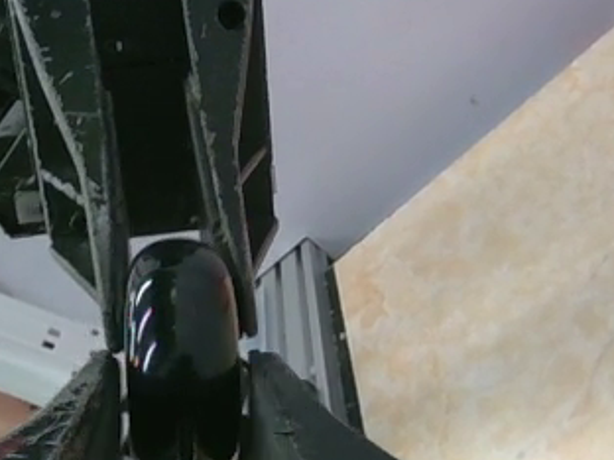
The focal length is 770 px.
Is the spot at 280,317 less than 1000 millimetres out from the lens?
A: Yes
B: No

A: Yes

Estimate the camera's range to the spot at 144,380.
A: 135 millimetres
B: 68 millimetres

A: 135 millimetres

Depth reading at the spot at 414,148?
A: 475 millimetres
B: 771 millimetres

B: 771 millimetres

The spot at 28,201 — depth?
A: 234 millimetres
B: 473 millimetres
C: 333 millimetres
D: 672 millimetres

C: 333 millimetres

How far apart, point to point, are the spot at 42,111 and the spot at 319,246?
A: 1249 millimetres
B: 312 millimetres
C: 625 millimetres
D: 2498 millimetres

C: 625 millimetres

